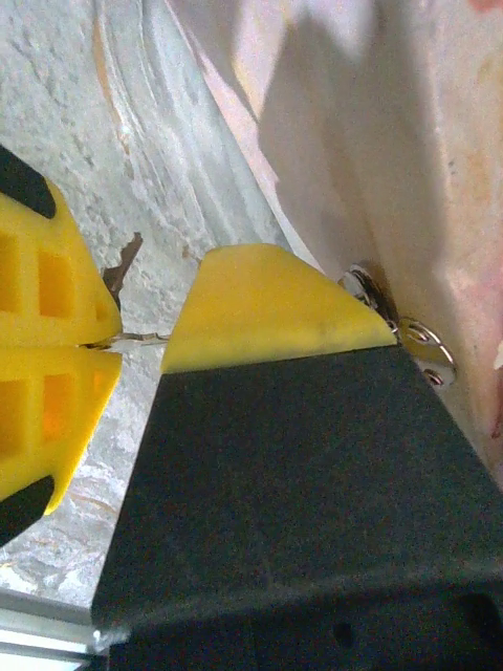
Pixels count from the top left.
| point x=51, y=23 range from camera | 0.10m. |
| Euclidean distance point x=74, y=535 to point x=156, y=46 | 0.20m. |
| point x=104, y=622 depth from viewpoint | 0.04m. |
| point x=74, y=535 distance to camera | 0.20m. |
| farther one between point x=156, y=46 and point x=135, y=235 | Point x=135, y=235. |
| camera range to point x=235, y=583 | 0.05m. |
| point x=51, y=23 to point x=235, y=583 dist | 0.12m. |
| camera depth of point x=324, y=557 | 0.05m. |
